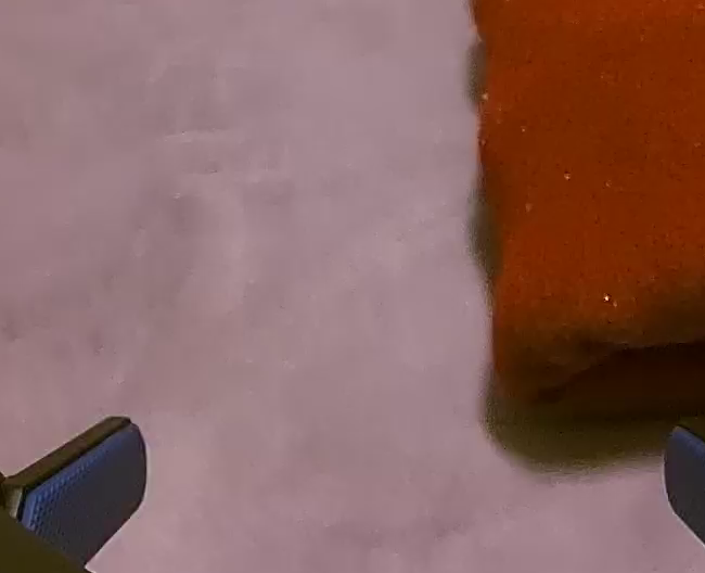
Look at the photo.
**Range to the spot at (115,252)?
A: 60.1 centimeters B: 18.8 centimeters C: 107.4 centimeters D: 33.6 centimeters**
D

**Range to the spot at (213,483)?
A: 26.7 centimeters B: 13.4 centimeters**
A

**Range to the spot at (595,332)?
A: 42.6 centimeters B: 12.1 centimeters C: 22.7 centimeters**
C

**Range to the spot at (388,404)?
A: 45.2 centimeters B: 17.3 centimeters C: 28.0 centimeters D: 10.7 centimeters**
C

**Range to the spot at (303,361)?
A: 12.6 centimeters B: 29.4 centimeters C: 8.3 centimeters D: 19.3 centimeters**
B

**Range to the spot at (272,173)?
A: 35.5 centimeters B: 62.0 centimeters C: 20.3 centimeters**
A

**How far is it from the spot at (213,483) over to the spot at (595,332)?
A: 7.9 centimeters B: 13.5 centimeters C: 4.7 centimeters D: 2.7 centimeters**
B

